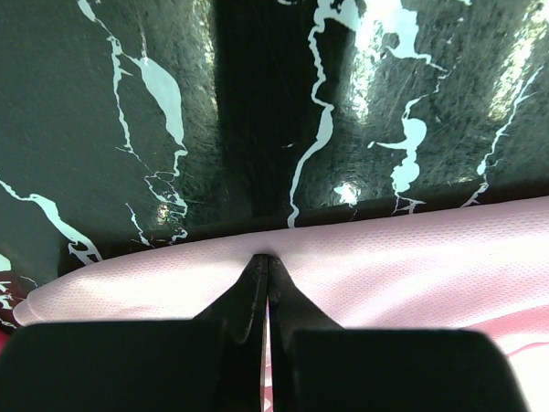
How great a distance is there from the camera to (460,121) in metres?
0.10

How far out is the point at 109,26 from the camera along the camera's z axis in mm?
83

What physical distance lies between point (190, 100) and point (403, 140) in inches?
2.41

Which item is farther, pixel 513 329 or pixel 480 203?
pixel 513 329

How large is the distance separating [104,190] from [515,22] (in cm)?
12.6

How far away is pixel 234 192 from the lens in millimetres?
122

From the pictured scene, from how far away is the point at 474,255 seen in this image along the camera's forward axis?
0.424 feet

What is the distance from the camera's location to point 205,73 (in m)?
0.09

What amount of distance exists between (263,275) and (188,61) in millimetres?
69

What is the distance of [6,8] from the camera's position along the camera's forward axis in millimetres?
81

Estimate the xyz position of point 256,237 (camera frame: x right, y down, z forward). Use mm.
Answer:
(-7, 12, 136)

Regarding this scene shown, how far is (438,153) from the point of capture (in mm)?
106

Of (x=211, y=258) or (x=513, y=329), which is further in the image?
(x=513, y=329)

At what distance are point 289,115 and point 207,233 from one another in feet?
0.20

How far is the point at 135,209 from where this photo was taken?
0.13m

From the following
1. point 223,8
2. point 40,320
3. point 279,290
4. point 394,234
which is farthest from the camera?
point 40,320

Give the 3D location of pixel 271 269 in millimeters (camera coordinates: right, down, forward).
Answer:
(-1, 23, 126)

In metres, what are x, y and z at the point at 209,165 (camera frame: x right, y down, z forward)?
(-0.021, -0.013, 0.113)

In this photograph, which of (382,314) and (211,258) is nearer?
(211,258)

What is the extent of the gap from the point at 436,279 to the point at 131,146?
12.4 cm

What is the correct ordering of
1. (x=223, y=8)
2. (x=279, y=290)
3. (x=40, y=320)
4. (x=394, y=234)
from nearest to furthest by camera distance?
1. (x=223, y=8)
2. (x=279, y=290)
3. (x=394, y=234)
4. (x=40, y=320)

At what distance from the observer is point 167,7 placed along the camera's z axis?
0.261ft

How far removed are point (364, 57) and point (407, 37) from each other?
0.01 m
